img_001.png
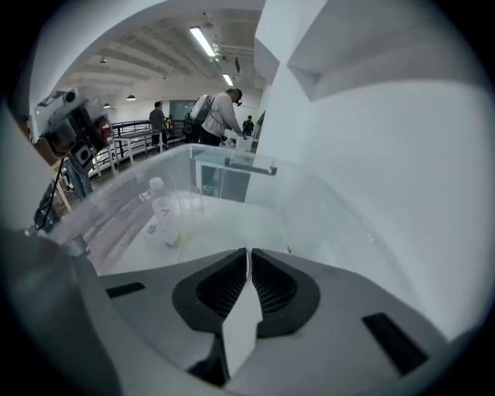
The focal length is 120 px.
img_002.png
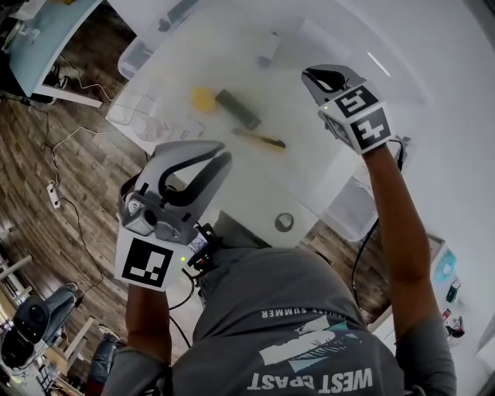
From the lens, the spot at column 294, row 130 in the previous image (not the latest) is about 528 mm away.
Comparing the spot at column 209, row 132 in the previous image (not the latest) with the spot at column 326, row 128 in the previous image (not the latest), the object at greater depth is the spot at column 209, row 132 in the previous image (not the latest).
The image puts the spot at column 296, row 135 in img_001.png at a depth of 539 mm.
